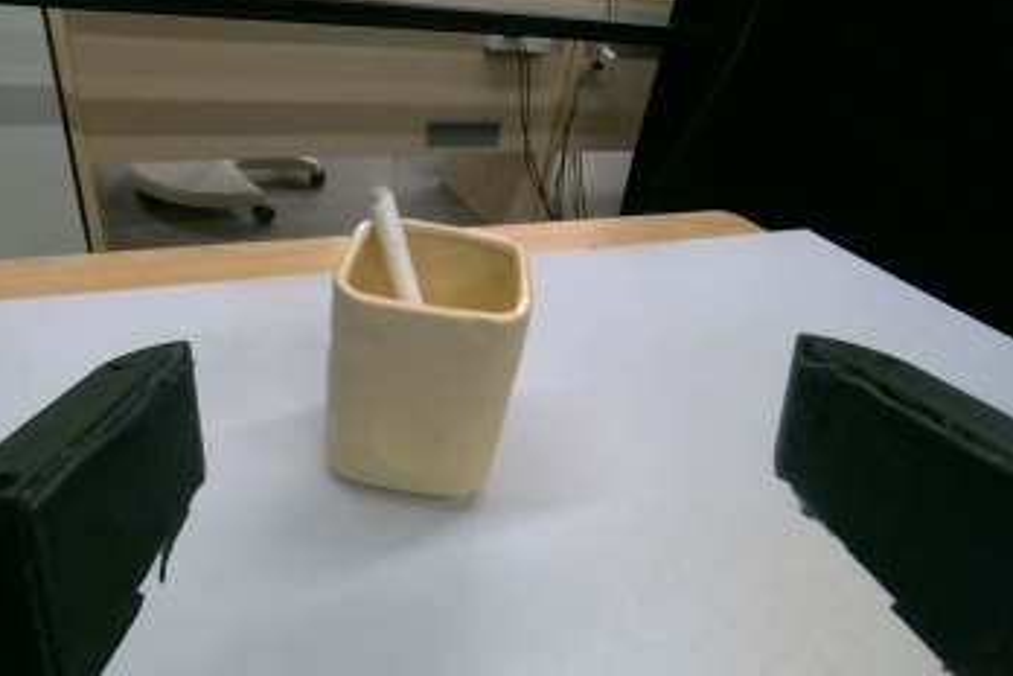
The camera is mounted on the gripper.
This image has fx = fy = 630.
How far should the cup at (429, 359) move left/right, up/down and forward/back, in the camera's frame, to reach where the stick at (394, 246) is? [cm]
Left by 1.6 centimeters; up by 5.0 centimeters; forward by 3.7 centimeters
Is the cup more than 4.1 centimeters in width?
Yep
